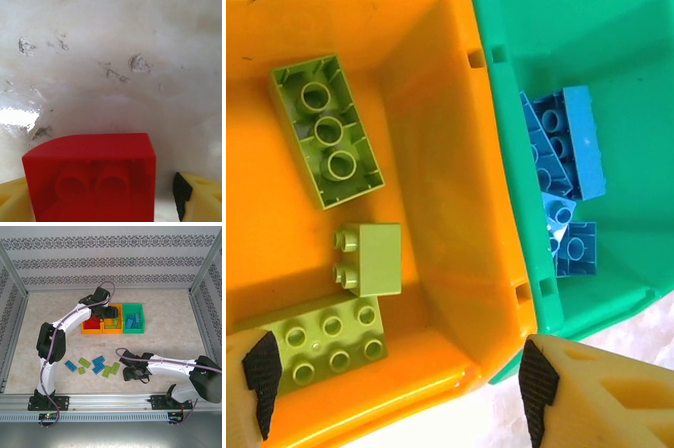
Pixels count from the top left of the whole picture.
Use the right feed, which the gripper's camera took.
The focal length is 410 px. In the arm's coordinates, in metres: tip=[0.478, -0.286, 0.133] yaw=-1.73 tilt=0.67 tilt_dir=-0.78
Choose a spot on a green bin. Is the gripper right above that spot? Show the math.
Green bin: pixel (650, 78)
Spot straight below the gripper: (302, 290)
Error right in the image ≈ 0.160 m
Error up in the image ≈ 0.108 m
Image right, in the arm's axes = (cos(yaw), sin(yaw)) = (cos(-1.73), sin(-1.73)) = (-0.159, -0.987)
Image up, in the arm's axes = (-sin(yaw), cos(yaw)) = (0.987, -0.159)
Move = error right × image right + error up × image up = 0.160 × (-0.159, -0.987) + 0.108 × (0.987, -0.159) = (0.081, -0.175) m
New position = tip + move = (0.478, -0.286) + (0.081, -0.175) = (0.559, -0.461) m
Length of the move = √(0.081² + (-0.175)²) = 0.193 m
Lined up (within 0.02 m)? 0.193 ≥ 0.02, so no
